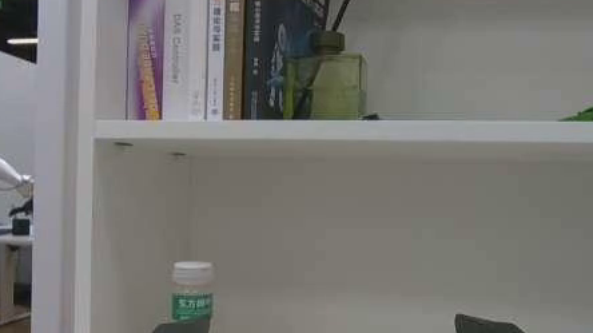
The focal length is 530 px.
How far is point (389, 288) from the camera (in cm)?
69.9
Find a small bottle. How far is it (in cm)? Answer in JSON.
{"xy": [192, 276], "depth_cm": 52.4}
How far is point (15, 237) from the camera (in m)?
3.017
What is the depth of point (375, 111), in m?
0.703
